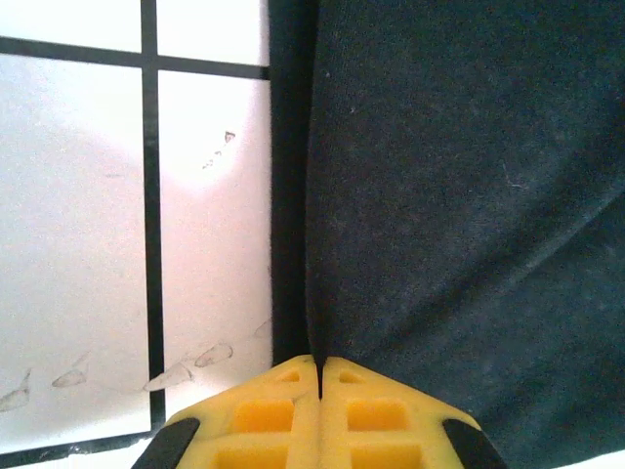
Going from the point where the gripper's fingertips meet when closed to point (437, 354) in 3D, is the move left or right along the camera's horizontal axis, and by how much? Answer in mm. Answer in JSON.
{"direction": "right", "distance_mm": 40}

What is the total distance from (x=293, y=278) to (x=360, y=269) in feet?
0.07

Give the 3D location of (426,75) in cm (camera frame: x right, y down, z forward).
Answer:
(3.5, -4.9, 11.7)

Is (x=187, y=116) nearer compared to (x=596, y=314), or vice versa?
(x=187, y=116)

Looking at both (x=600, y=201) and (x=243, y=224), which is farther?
(x=600, y=201)

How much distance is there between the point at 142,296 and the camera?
4.00 inches

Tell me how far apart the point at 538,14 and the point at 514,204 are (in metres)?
0.06

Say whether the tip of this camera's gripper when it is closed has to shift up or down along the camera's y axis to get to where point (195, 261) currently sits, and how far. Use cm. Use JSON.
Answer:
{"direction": "up", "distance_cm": 2.8}

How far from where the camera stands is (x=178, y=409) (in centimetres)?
10.6

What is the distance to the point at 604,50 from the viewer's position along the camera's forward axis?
0.439 feet

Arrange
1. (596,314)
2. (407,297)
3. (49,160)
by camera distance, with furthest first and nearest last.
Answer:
(596,314) > (407,297) > (49,160)

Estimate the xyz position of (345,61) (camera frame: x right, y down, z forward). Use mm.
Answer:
(10, -50, 110)

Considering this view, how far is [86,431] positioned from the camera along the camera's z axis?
9.9 centimetres

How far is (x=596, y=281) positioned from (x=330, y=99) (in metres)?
0.12

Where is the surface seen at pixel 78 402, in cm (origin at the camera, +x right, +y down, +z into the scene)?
(-6.0, 4.2, 9.8)

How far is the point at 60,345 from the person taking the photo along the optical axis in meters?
0.10

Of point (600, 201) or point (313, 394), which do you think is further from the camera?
point (600, 201)

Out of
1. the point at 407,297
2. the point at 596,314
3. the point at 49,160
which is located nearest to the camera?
the point at 49,160

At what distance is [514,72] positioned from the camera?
12.6cm

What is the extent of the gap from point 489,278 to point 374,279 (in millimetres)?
42

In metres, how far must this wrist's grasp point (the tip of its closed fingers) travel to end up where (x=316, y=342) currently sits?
0.01

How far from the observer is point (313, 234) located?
0.11 meters

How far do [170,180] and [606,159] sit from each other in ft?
0.49

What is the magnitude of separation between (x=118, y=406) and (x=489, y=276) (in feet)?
0.39

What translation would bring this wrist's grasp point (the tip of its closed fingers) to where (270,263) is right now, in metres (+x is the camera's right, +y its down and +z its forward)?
(-0.013, -0.027, 0.018)

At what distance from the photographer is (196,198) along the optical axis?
10.4 cm

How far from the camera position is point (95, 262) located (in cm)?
9.8
